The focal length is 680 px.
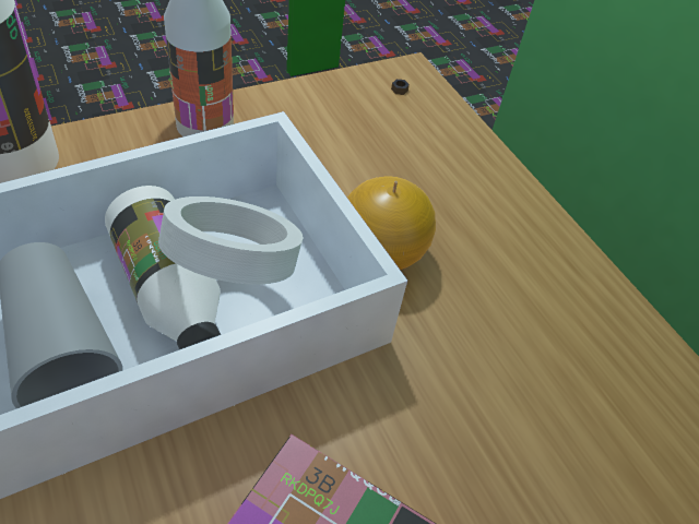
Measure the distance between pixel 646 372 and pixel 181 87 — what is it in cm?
45.4

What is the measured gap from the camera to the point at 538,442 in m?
0.480

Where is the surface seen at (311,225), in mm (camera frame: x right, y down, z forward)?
(-32, -31, 568)

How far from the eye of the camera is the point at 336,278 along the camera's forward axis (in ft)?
1.814

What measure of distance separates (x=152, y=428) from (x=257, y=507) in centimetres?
9.9

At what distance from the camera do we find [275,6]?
8.596ft

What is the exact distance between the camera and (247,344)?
425 millimetres

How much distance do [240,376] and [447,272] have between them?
0.209 meters

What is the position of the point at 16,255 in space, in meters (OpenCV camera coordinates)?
(-0.231, -0.004, 0.461)

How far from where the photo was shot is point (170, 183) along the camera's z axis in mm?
554

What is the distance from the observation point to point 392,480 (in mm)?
450

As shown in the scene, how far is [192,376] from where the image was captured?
0.420 metres

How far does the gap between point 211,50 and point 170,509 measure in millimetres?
372

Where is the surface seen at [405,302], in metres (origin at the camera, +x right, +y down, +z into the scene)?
(0.045, 0.033, 0.548)

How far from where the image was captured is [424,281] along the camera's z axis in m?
0.565

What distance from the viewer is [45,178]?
19.44 inches
